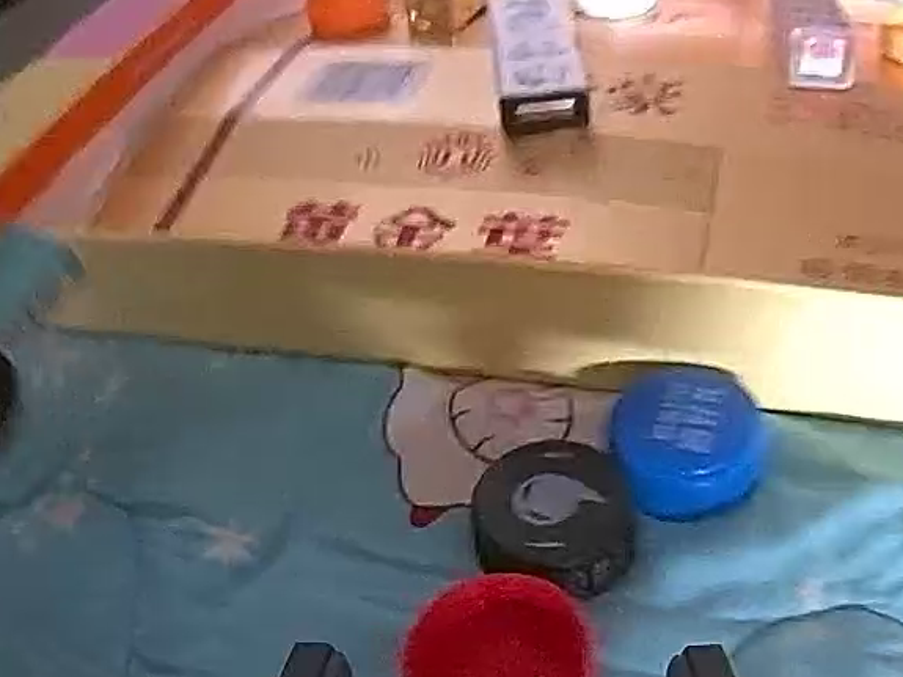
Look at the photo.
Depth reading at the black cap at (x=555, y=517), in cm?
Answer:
16.7 cm
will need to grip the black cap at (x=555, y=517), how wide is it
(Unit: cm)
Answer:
2.8 cm
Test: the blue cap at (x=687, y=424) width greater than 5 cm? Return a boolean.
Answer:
false
